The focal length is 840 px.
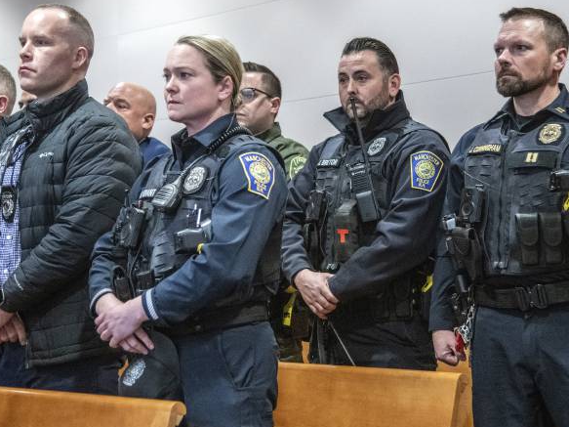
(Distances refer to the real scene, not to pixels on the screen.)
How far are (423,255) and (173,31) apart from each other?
3353 mm

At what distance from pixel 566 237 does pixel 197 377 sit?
110 cm

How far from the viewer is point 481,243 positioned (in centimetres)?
254

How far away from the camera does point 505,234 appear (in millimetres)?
2494

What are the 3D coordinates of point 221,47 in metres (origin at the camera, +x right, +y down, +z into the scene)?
(-0.19, -0.49, 2.48)

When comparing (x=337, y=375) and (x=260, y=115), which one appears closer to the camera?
(x=337, y=375)

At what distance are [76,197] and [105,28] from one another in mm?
3752

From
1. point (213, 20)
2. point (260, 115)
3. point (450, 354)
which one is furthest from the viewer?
point (213, 20)

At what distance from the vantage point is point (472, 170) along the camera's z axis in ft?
8.66

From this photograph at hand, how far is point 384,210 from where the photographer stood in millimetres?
2981

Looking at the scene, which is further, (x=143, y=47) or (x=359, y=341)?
(x=143, y=47)

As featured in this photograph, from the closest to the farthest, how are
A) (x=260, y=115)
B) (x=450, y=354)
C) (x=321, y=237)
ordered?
(x=450, y=354) → (x=321, y=237) → (x=260, y=115)

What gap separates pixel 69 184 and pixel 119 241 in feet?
1.21

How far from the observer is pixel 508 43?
2704mm

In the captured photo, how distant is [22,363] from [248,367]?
3.00ft

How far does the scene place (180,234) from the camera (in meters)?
2.19

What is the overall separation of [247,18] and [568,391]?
3.61 meters

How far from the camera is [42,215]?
2.67 m

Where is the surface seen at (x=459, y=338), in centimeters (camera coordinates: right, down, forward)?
(55, 40, 266)

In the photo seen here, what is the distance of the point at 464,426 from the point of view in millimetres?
2667

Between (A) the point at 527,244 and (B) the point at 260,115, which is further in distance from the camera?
(B) the point at 260,115

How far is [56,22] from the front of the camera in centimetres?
287

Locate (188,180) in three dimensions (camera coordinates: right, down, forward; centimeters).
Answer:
(-26, -9, 229)
